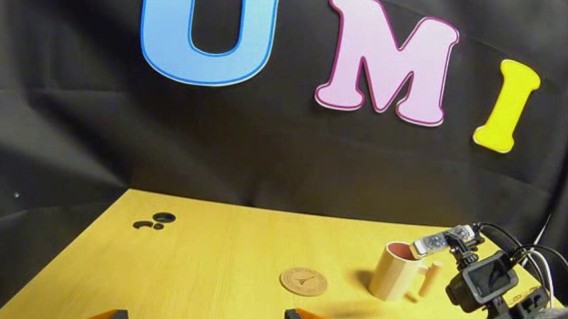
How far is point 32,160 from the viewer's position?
58.9 cm

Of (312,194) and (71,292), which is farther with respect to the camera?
(312,194)

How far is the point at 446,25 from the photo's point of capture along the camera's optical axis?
0.671 metres

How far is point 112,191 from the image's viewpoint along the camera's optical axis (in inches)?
29.60

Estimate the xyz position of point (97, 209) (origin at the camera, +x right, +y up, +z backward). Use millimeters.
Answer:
(-501, -155, -749)

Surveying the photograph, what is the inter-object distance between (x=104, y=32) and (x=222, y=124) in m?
0.362

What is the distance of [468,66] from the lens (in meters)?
0.716

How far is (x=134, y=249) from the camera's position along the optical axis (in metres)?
0.538

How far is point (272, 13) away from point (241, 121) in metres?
0.283

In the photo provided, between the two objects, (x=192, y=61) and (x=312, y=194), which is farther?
(x=312, y=194)

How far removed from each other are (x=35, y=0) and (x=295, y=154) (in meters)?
0.761

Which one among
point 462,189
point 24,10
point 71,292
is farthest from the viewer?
point 462,189

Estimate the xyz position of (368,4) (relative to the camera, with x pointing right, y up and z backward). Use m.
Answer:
(0.213, 0.395, -0.636)

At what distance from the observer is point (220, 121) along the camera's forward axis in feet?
2.325

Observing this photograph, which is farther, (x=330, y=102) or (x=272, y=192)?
(x=272, y=192)

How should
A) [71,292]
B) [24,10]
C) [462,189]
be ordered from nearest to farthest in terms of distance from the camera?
[71,292] < [24,10] < [462,189]

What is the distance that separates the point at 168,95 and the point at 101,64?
0.588 feet

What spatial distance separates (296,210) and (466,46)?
0.687 metres

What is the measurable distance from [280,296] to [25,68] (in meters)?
0.782

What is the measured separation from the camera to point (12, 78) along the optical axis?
1.693ft

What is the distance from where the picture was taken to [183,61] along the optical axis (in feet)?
2.046

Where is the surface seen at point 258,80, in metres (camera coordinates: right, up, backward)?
(-0.051, 0.195, -0.674)

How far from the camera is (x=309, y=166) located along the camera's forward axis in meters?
0.784
